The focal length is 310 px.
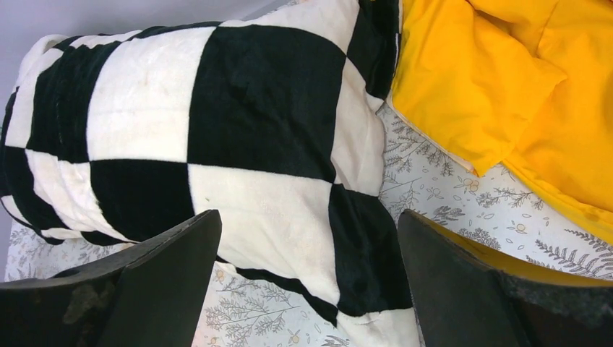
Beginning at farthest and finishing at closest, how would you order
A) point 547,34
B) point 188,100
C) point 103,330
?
point 547,34 → point 188,100 → point 103,330

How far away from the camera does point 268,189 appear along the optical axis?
0.300 m

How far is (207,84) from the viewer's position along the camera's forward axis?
0.991ft

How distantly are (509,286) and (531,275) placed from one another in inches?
0.46

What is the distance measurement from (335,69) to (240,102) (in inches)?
4.27

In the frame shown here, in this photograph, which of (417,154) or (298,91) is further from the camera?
(417,154)

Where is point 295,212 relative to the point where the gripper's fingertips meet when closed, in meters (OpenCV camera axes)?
(-0.013, 0.017, 0.160)

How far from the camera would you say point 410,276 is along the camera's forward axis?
0.130 m

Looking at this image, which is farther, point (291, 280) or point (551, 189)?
point (291, 280)

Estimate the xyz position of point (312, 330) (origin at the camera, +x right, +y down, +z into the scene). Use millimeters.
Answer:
(4, 197, 400)

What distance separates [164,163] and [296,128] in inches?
5.35

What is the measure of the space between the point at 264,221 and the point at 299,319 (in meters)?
0.181

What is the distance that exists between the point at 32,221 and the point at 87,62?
28.0 centimetres

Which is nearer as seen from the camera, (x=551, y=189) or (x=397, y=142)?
(x=551, y=189)

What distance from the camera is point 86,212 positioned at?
1.286 feet

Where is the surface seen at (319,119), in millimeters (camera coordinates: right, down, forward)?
(10, -58, 320)

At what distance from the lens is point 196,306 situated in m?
0.120

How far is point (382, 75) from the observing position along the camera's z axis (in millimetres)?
396

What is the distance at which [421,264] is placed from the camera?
11.6 centimetres

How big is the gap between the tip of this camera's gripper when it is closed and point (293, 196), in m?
0.158

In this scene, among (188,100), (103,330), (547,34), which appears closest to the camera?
(103,330)

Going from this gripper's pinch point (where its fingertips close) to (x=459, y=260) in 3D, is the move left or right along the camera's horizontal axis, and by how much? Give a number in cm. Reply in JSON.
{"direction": "right", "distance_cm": 4.2}

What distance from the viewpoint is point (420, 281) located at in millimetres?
118

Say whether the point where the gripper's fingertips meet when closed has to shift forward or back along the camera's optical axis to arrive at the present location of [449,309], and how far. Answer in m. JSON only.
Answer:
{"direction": "back", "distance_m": 0.056}

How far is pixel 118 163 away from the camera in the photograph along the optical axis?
1.106 ft

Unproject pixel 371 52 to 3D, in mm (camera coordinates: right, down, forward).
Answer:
(77, -155, 387)

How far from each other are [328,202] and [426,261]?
0.716ft
